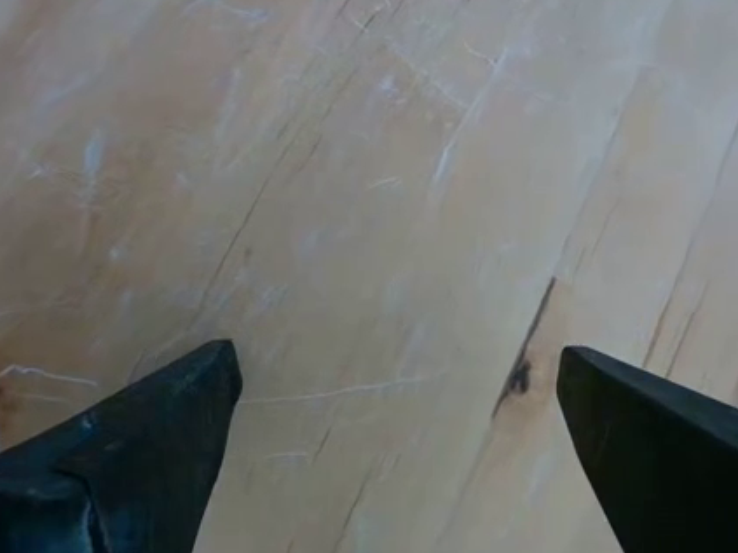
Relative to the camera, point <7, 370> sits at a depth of 89 mm.
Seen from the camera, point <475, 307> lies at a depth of 135 mm.
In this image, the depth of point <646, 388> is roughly 86 mm.
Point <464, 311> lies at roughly 133 mm from the camera.
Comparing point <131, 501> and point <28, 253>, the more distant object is point <28, 253>.
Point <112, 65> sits 93 mm from the camera.
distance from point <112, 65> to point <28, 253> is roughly 35 mm
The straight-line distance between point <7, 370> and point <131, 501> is 41 mm.
